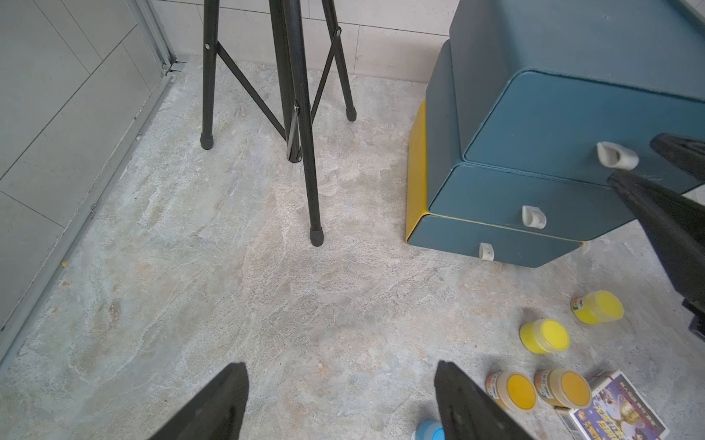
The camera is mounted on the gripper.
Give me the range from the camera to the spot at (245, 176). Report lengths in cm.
36.4 centimetres

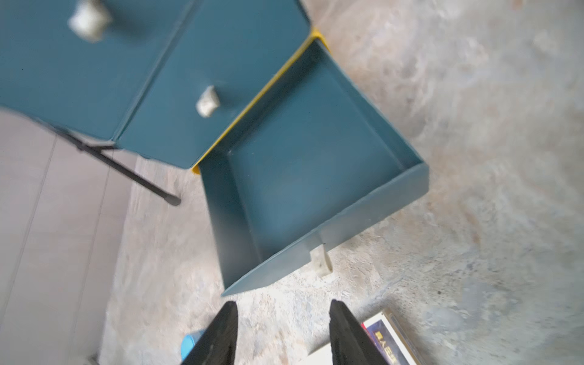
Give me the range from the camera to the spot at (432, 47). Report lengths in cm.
18.2 centimetres

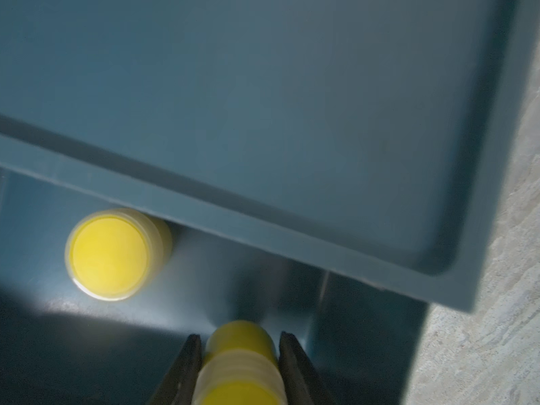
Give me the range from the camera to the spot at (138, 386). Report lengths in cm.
11.3 centimetres

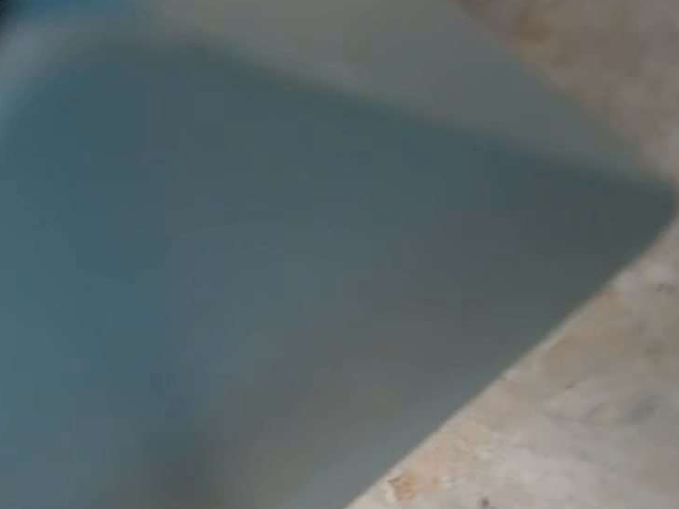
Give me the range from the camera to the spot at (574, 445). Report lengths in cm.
15.7 centimetres

